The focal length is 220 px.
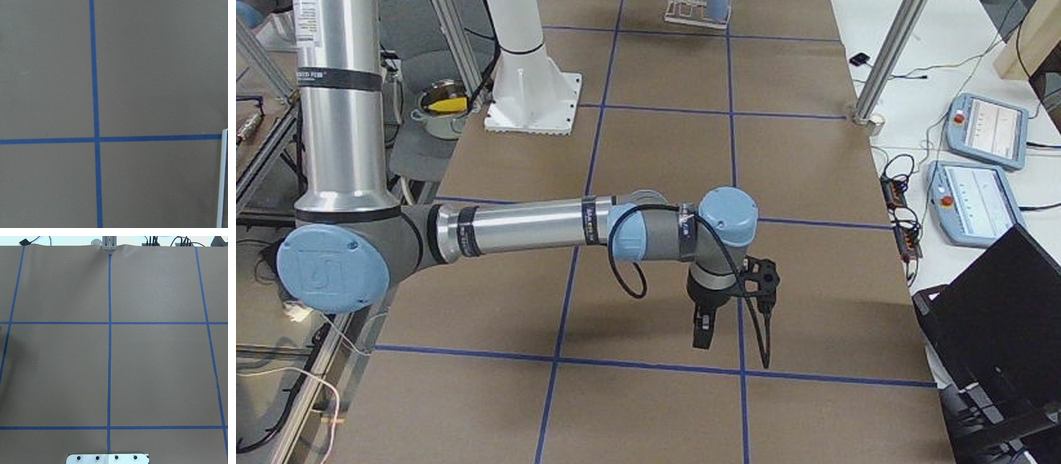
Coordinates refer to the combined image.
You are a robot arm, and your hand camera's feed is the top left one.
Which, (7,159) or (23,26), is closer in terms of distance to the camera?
(7,159)

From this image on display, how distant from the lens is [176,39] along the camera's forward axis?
45.1 centimetres

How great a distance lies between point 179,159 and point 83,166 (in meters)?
0.181

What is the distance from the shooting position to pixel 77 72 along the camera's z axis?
445 mm

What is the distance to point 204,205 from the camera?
1.326ft

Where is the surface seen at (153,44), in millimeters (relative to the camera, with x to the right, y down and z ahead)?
(80, -139, 450)

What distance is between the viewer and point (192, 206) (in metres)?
0.404

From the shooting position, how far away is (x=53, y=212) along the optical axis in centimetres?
40.9

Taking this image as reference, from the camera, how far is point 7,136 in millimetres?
429

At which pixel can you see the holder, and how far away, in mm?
[220,180], 407 mm

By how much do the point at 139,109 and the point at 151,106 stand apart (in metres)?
0.023

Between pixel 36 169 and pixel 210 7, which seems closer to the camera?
pixel 36 169

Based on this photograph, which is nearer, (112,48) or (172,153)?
(172,153)

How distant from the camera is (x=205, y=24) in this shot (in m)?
0.454

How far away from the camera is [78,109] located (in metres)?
0.434

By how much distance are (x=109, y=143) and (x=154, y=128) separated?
0.298ft

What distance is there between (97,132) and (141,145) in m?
0.088

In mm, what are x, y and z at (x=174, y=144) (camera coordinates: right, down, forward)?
(114, 58, 420)
